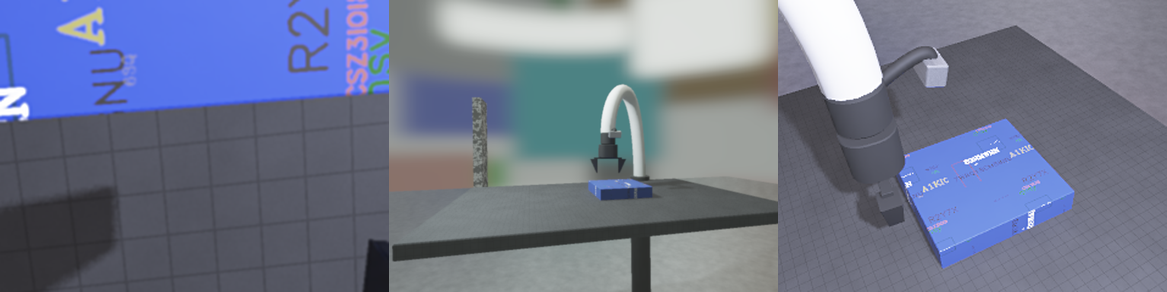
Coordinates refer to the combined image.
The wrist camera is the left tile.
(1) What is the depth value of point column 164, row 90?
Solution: 6.3 in.
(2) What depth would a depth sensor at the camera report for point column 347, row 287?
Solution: 8.7 in.
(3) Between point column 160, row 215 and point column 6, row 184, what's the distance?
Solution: 1.7 in.
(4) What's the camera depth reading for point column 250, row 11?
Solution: 6.2 in.
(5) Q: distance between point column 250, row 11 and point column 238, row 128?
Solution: 2.0 in.
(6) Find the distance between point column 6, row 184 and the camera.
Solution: 7.8 in.
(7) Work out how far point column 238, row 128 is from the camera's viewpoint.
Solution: 7.9 in.
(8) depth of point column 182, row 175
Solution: 8.0 in.
